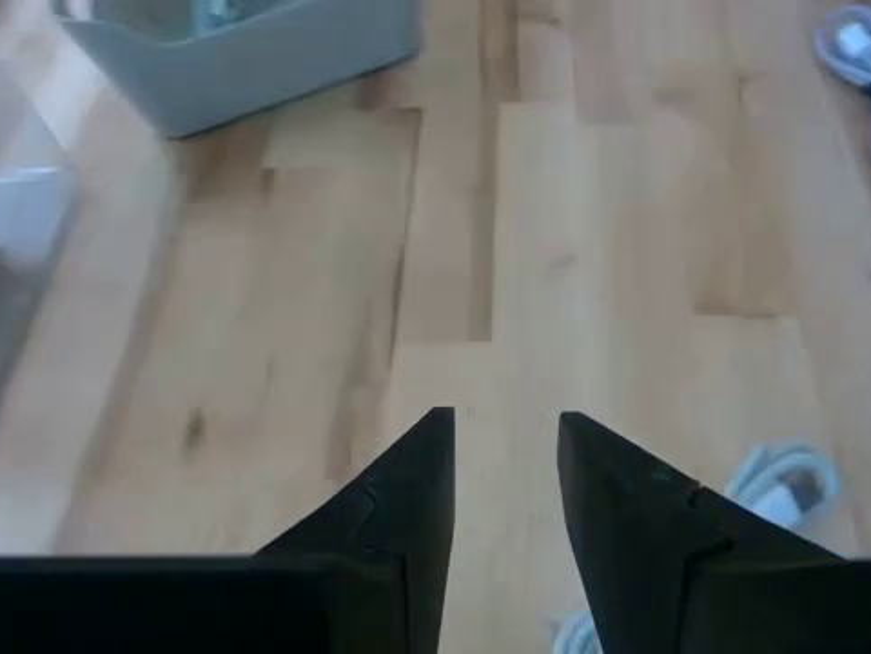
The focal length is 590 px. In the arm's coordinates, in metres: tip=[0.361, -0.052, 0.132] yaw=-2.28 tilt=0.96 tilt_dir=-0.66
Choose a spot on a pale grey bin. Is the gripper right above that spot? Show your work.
Pale grey bin: pixel (196, 80)
Spot straight below the gripper: (508, 581)
Error right in the image ~ -0.157 m
Error up in the image ~ 0.250 m
Image right, in the arm's axes = (cos(yaw), sin(yaw)) = (cos(-2.28), sin(-2.28)) = (-0.651, -0.759)
Image up, in the arm's axes = (-sin(yaw), cos(yaw)) = (0.759, -0.651)
Move = error right * image right + error up * image up = -0.157 * (-0.651, -0.759) + 0.250 * (0.759, -0.651) = (0.292, -0.044) m
Target = tip + move = (0.361, -0.052) + (0.292, -0.044) = (0.653, -0.096) m
Length of the move = sqrt(0.292**2 + (-0.044)**2) = 0.295 m
Lined up (within 0.02 m)? 0.295 >= 0.02, so no
